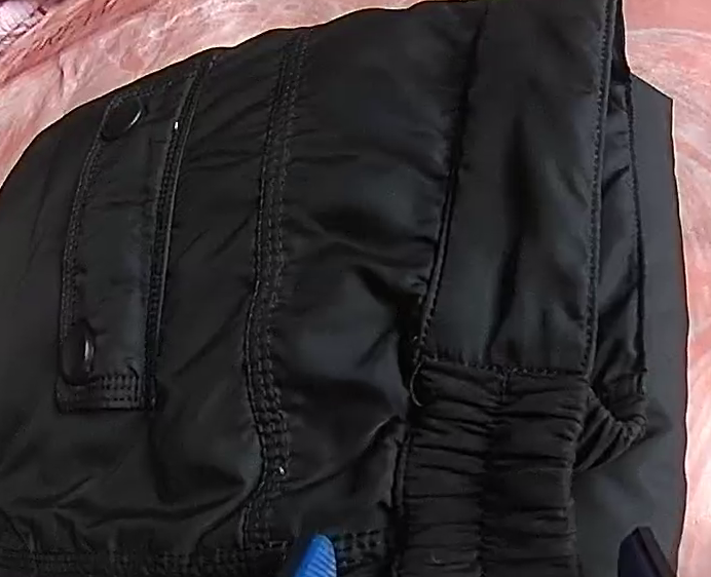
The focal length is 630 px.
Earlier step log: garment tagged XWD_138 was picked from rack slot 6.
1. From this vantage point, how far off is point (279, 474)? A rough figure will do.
14 cm.
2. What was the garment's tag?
XWD_138
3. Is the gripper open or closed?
Open
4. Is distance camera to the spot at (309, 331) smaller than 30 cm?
Yes.
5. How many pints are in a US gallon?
8 pints
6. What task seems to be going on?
Handling or folding a garment
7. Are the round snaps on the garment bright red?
No, the round snaps are black.
